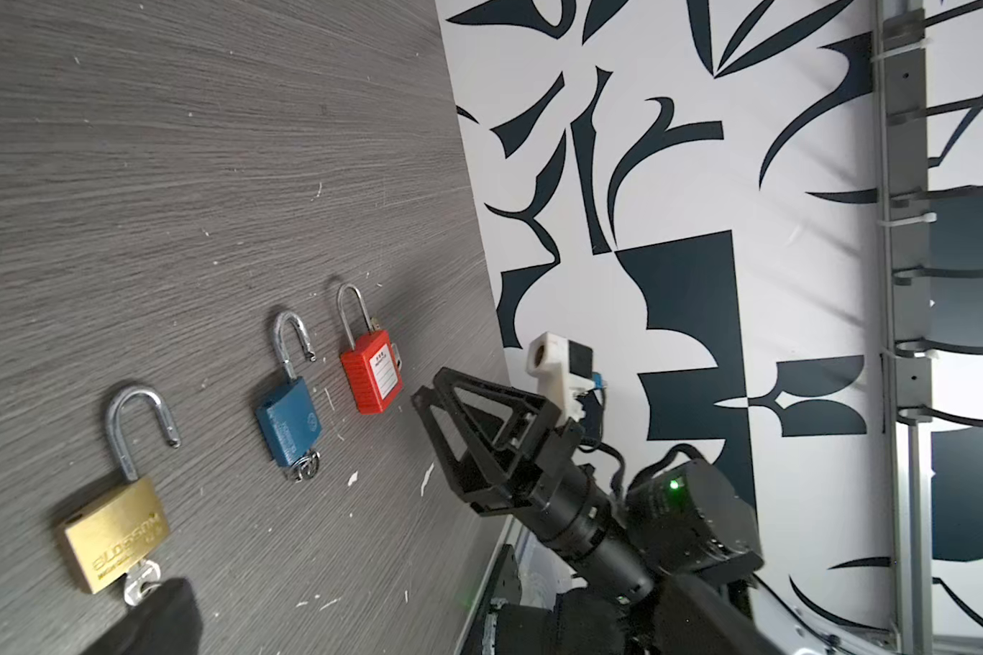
**To centre the blue padlock at x=290, y=421 in the photo, should the camera be panned right or left?**
left

**If the shackle at x=136, y=389 swapped spots with whatever lies at the centre of the frame, would the shackle at x=136, y=389 head right or left?**
right

**If you cropped inward from the right edge of this photo, which would be cut off first, the shackle at x=136, y=389 or the blue padlock at x=290, y=421?**
the blue padlock

**Measuring distance in pixels from the image's bottom edge, which of the brass padlock at x=113, y=533 or the blue padlock at x=290, y=421 is closer?**
the brass padlock

**If the camera image were flipped horizontally, on which side of the red padlock at x=372, y=362 would the brass padlock at x=113, y=533 appear, left or right?**
right

**After rotating this photo by 360 degrees, is the brass padlock at x=113, y=533 to the right or left of the red padlock at x=372, y=362?**
left

